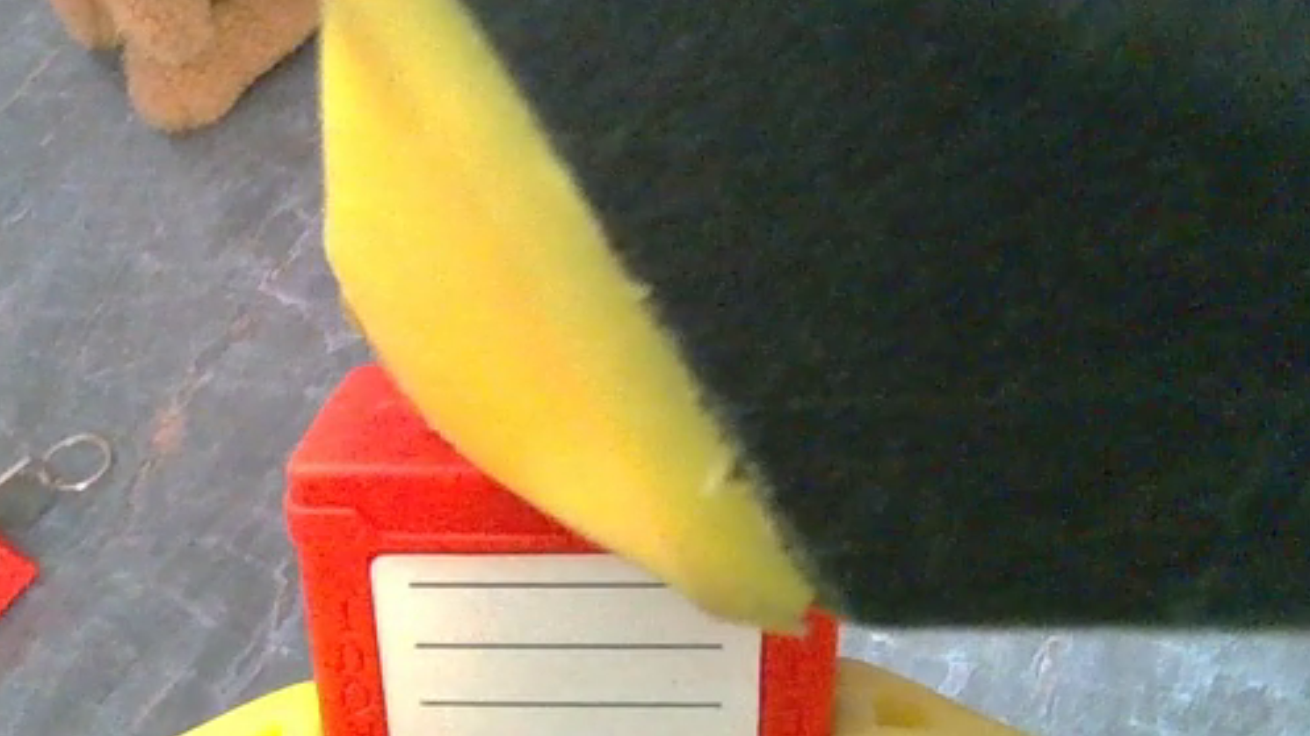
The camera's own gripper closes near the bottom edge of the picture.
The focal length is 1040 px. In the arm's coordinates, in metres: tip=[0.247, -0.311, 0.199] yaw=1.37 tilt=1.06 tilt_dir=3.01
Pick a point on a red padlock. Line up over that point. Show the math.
Red padlock: pixel (568, 703)
Spot straight below the gripper: (588, 732)
Offset right in the picture ≈ 0.003 m
Offset up in the picture ≈ -0.005 m (measured parallel to the ground, though from here the point appears above the landing spot)
Picture right, in the arm's axes = (cos(yaw), sin(yaw)) = (cos(1.37), sin(1.37)) = (0.199, 0.980)
Picture up, in the arm's axes = (-sin(yaw), cos(yaw)) = (-0.980, 0.199)
Move = offset right × picture right + offset up × picture up = 0.003 × (0.199, 0.980) + (-0.005) × (-0.980, 0.199) = (0.005, 0.002) m
New position = tip + move = (0.247, -0.311) + (0.005, 0.002) = (0.252, -0.309) m
Length of the move = √(0.005² + 0.002²) = 0.005 m
Lined up to begin with (within 0.02 m)? 0.005 < 0.02, so yes
